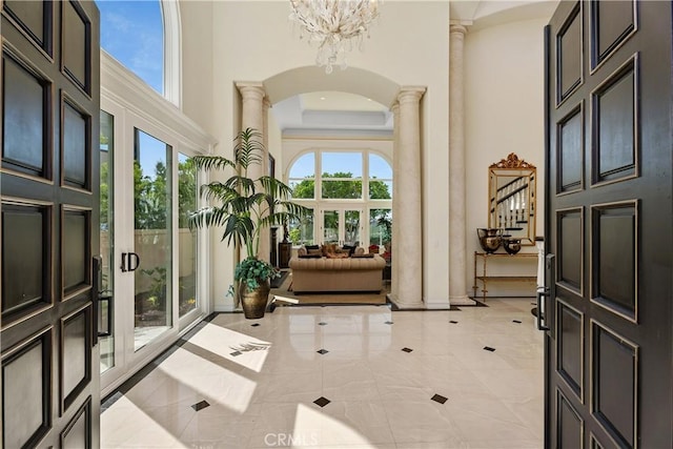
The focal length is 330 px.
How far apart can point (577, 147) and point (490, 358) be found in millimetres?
2792

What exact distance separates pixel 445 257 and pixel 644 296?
4623mm

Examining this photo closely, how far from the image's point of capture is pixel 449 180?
5656 millimetres

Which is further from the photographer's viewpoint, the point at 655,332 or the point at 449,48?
the point at 449,48

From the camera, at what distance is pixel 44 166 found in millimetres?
1045

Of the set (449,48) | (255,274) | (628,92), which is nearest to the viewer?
(628,92)

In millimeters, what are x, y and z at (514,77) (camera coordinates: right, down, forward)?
(3323, -2744, 6152)

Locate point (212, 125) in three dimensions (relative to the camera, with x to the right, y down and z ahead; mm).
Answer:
(-1938, -1550, 5176)

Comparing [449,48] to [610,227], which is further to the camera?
[449,48]

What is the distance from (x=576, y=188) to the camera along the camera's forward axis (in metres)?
1.33

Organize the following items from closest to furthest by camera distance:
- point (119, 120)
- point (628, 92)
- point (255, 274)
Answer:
point (628, 92) → point (119, 120) → point (255, 274)

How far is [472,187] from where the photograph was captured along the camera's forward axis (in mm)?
6176

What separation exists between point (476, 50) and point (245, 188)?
4958 millimetres

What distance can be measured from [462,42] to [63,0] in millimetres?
6111

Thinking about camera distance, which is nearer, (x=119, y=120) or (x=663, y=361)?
(x=663, y=361)

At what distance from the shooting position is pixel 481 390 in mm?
2762

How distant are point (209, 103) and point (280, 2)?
77.7 inches

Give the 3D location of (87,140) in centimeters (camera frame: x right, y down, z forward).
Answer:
(-104, -35, 138)

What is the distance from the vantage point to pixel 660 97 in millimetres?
835

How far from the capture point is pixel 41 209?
41.3 inches

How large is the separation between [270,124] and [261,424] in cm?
855

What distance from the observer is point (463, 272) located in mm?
5723

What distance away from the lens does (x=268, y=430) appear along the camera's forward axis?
2.23 meters
